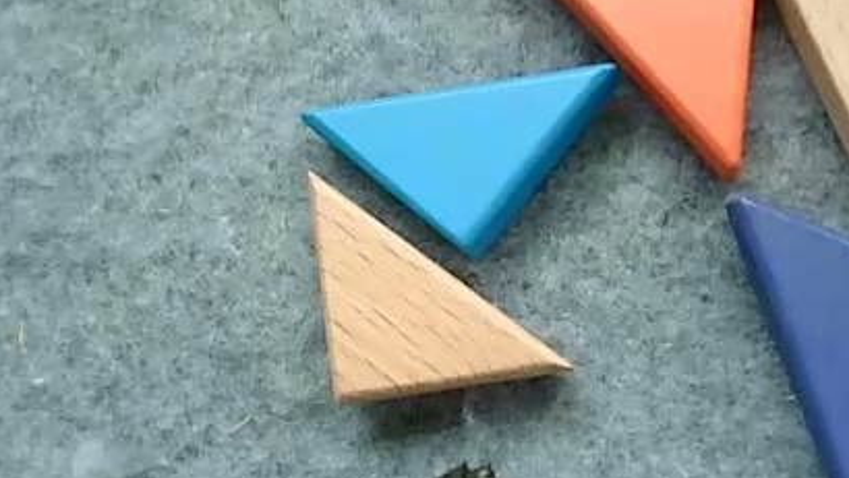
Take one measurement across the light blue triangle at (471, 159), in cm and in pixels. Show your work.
Physical size ≈ 2.4 cm
Endpoints: (460, 88), (486, 252)
Apparent size = √((486 - 460)² + (252 - 88)²) = 166 px
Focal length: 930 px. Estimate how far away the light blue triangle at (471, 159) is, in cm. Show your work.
Depth = focal length × physical size / apparent size = 930 × 2.4 / 166 = 13.4 cm
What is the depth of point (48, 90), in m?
0.156
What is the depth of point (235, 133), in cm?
15.0
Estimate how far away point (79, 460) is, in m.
0.149
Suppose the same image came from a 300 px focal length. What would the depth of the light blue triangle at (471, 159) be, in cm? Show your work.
Depth = focal length × physical size / apparent size = 300 × 2.4 / 166 = 4.3 cm
